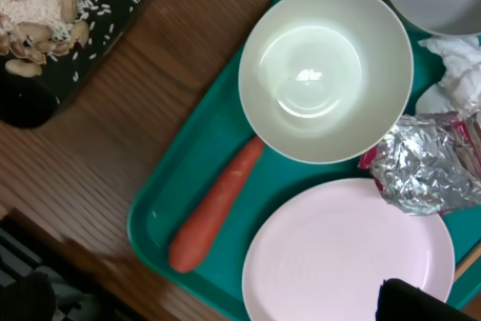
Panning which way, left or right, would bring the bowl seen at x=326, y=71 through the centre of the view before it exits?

right

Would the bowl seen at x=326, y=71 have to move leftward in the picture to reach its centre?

yes

